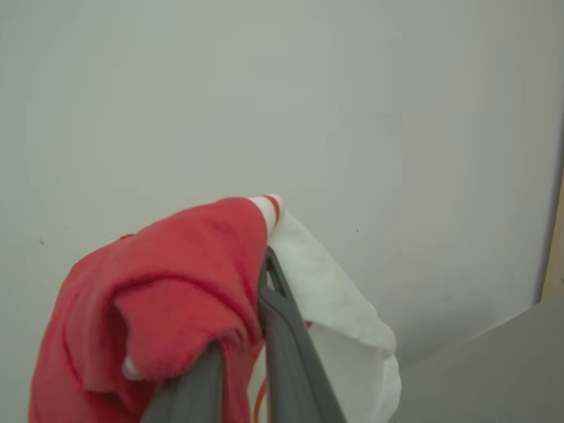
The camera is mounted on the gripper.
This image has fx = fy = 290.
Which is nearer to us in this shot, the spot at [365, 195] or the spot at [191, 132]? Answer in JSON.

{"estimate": "spot at [191, 132]"}

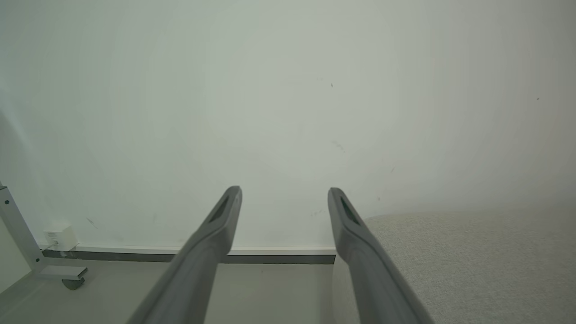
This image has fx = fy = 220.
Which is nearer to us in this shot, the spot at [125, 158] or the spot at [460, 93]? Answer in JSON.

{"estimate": "spot at [460, 93]"}

